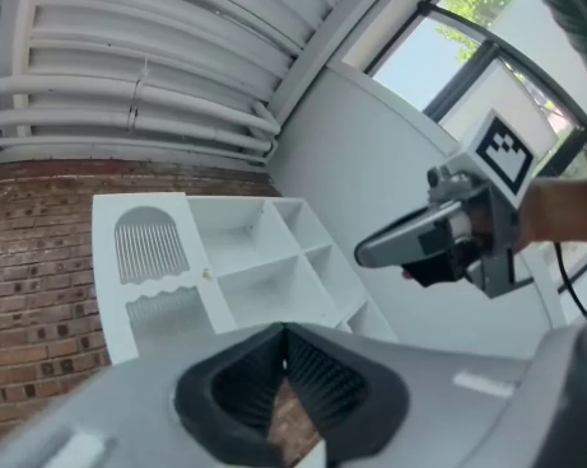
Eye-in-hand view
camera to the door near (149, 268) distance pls About 16.2 inches.
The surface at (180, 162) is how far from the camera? About 44.0 inches.
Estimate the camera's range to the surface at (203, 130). About 38.7 inches.
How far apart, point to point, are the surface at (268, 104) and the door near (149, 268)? About 63.1 inches.
